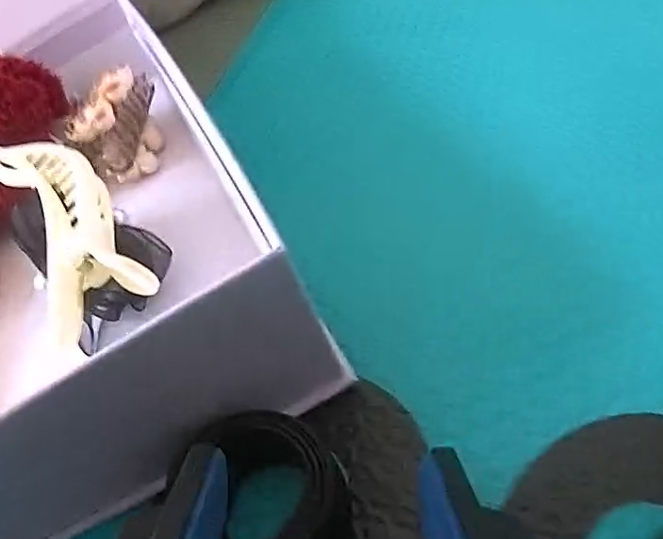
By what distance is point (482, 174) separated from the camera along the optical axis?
0.205 metres

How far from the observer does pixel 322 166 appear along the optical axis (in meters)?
0.225

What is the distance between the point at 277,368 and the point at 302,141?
4.80 inches

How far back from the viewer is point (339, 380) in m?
0.160

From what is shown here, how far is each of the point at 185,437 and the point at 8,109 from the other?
0.153 metres

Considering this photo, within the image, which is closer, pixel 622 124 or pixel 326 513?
pixel 326 513

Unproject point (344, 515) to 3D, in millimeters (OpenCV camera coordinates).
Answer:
(3, 61, 134)

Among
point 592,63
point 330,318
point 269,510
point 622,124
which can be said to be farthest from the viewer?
point 592,63

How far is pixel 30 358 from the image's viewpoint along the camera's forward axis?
7.71 inches

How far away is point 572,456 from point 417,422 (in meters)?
0.044

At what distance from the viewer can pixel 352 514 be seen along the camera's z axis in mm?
142

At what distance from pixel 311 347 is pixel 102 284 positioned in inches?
3.01

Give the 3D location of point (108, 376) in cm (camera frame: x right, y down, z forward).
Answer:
(-4.9, 2.3, 11.9)

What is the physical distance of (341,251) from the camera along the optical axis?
0.197 meters

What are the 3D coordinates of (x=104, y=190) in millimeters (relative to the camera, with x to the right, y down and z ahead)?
(-76, -27, 182)

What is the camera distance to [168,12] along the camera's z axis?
340mm

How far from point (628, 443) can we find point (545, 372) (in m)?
0.032

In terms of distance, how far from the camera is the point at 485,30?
10.32 inches

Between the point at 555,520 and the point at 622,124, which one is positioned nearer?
the point at 555,520

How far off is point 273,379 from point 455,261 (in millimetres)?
74

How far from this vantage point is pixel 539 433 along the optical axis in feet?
0.477

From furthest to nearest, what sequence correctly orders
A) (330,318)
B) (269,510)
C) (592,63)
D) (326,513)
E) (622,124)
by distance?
(592,63)
(622,124)
(330,318)
(269,510)
(326,513)

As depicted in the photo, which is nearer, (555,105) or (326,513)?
(326,513)
